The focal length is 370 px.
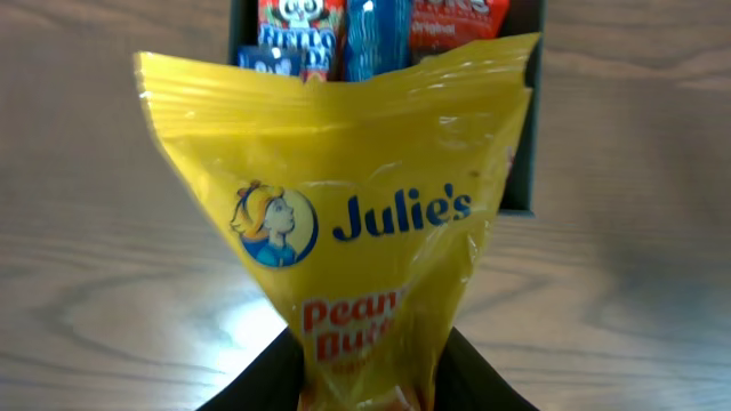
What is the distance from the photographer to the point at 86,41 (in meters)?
0.27

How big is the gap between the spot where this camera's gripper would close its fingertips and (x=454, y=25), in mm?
235

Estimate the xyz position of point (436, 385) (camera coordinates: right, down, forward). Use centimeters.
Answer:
(1.4, 3.7, 7.7)

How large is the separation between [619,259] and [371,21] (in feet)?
0.97

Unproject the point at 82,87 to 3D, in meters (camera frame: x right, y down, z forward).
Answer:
(-0.212, -0.089, 0.272)

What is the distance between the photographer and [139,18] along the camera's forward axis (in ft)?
0.91

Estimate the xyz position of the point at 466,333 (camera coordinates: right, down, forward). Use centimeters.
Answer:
(8.3, 10.8, 31.4)

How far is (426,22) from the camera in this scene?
25.3 cm

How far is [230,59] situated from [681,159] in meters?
0.39

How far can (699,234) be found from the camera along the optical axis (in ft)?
1.12

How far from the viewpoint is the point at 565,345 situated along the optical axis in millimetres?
326

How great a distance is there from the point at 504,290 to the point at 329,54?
235mm

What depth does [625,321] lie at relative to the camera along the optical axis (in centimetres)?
33.3

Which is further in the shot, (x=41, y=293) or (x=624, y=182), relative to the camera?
(x=624, y=182)

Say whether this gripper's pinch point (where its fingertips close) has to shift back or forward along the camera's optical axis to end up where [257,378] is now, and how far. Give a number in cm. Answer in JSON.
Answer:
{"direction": "back", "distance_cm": 3.1}

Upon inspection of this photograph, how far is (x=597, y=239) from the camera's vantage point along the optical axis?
0.33 m

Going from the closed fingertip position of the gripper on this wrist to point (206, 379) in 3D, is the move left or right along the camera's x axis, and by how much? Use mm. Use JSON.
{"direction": "left", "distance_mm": 126}

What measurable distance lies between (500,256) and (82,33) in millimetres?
369

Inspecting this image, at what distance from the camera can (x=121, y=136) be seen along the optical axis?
0.28m

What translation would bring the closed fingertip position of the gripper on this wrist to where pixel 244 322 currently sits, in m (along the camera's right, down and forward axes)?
(-0.096, 0.057, 0.196)

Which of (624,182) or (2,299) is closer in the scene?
(2,299)

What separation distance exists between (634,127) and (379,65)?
0.833 feet

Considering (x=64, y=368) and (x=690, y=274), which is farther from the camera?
(x=690, y=274)

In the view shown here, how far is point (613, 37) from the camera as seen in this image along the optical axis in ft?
1.07

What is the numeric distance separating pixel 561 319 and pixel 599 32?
0.837 feet
